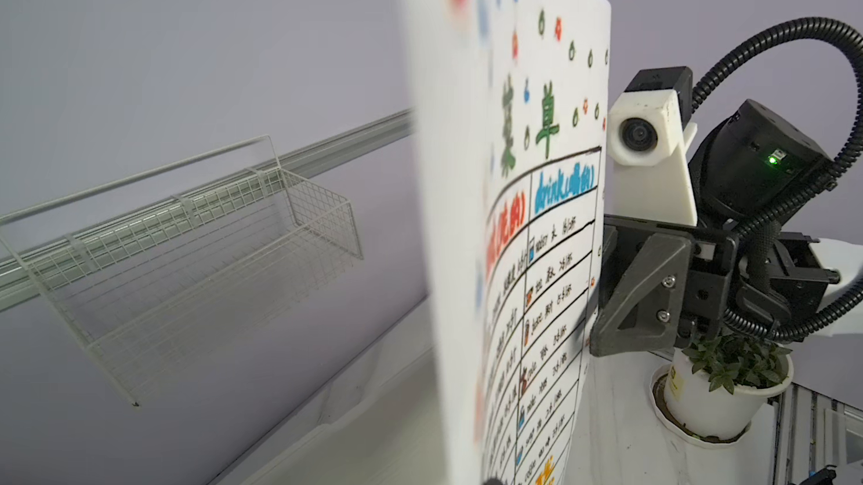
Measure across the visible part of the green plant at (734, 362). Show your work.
True size ~ 13.0 cm
Opposite edges: (692, 369), (780, 355)
Size in pixels = sqrt((780 - 692)**2 + (369 - 355)**2) = 89 px
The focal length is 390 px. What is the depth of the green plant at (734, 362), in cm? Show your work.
Distance = focal length * true size / size in pixels = 390 * 13.0 / 89 = 57.0 cm
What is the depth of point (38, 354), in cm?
40.5
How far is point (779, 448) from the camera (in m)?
0.65
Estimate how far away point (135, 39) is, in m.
0.38
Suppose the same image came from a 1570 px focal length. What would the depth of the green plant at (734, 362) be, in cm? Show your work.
Distance = focal length * true size / size in pixels = 1570 * 13.0 / 89 = 229.3 cm
